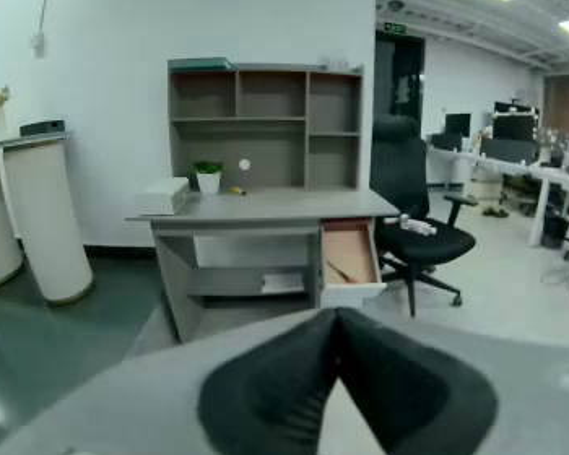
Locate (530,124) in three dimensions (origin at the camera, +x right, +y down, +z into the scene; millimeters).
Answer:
(2298, -900, 1474)

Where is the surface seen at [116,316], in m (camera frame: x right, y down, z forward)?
(-0.710, 0.386, 0.956)

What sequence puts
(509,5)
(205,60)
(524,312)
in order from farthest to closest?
(509,5) > (524,312) > (205,60)

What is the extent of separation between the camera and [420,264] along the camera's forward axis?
1.053 meters

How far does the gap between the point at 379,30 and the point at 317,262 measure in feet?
11.395

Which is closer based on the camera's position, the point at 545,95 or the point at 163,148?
the point at 163,148

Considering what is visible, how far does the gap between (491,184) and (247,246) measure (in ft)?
9.639

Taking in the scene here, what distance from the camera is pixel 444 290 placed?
1.270 meters

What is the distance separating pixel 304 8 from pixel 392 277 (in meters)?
1.557

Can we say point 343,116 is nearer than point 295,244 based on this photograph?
Yes

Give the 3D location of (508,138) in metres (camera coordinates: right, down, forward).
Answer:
(2.297, -0.852, 1.793)

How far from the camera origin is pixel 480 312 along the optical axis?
1156mm

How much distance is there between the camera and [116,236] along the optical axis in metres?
1.331

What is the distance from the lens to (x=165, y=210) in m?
0.838

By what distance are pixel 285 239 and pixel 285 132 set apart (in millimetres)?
556

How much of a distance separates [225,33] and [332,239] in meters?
1.050

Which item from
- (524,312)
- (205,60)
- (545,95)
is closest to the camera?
(205,60)

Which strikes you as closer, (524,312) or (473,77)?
(524,312)

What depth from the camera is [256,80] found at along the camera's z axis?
3.348 ft

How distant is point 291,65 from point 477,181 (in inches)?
106.82

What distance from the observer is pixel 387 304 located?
1.360 metres

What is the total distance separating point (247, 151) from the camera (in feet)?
3.788

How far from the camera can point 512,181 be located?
3.072 m
